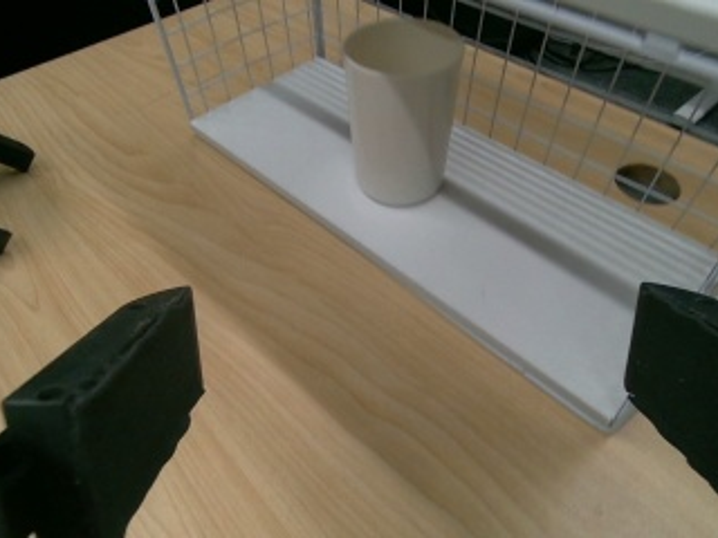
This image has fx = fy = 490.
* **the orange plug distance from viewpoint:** no orange plug in this image
* **Distance (pixel <310, 337>, the cup located at <402, 110>):** 5.7 inches
